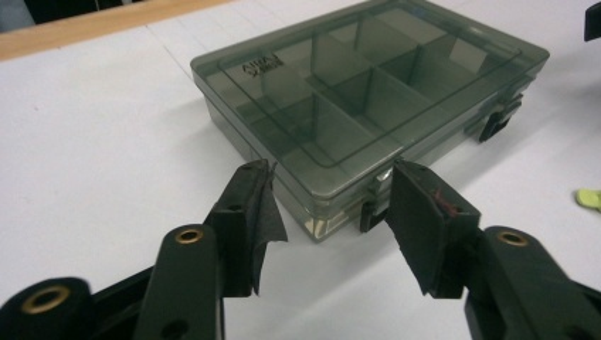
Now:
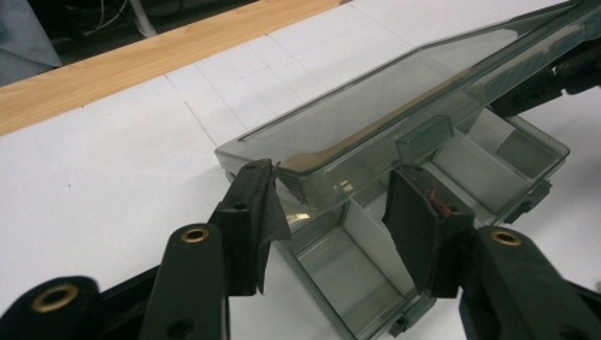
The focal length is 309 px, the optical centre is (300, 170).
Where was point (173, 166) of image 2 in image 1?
[147, 95]
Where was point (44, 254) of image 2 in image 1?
[1, 165]
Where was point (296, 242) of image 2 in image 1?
[268, 153]
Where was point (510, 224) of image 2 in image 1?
[487, 142]
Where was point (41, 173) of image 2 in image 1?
[8, 99]
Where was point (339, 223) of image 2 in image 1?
[313, 137]
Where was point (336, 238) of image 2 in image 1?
[310, 153]
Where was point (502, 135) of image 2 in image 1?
[475, 63]
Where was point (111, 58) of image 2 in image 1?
[94, 18]
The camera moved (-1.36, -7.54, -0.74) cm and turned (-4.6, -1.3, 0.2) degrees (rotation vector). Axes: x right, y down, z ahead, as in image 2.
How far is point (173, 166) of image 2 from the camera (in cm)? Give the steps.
In image 1: (147, 95)
Lens distortion: small
With the camera's turn undone = (147, 95) rotated by (4.6, 1.3, -0.2) degrees = (152, 70)
Disparity in y = 70 - 166 = -96 px
Pixels from centre = 70 - 170 = -100 px
Depth = (focal length * move down - pixels from centre * move ahead) / disparity = (309 * (-7.54) - (-100) * (-0.74)) / (-96) = (-2329.86 - 74) / (-96) = -2403.86 / (-96) = 25.0 cm
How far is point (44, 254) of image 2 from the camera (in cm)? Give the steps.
In image 1: (1, 165)
Lens distortion: small
With the camera's turn undone = (1, 165) rotated by (4.6, 1.3, -0.2) degrees = (13, 141)
Disparity in y = 141 - 254 = -113 px
Pixels from centre = 141 - 170 = -29 px
Depth = (focal length * move down - pixels from centre * move ahead) / disparity = (309 * (-7.54) - (-29) * (-0.74)) / (-113) = (-2329.86 - 21.46) / (-113) = -2351.32 / (-113) = 20.8 cm
